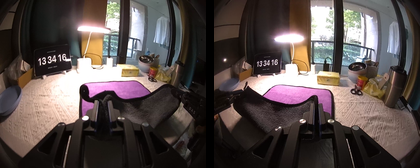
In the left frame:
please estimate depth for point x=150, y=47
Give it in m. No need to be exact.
1.94m

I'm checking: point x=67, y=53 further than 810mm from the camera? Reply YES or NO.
NO

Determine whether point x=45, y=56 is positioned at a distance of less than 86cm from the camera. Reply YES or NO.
YES

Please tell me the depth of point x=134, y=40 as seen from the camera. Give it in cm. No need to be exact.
210cm

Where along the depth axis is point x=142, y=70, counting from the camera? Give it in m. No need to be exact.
0.53m

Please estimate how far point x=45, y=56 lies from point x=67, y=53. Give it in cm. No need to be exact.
15cm

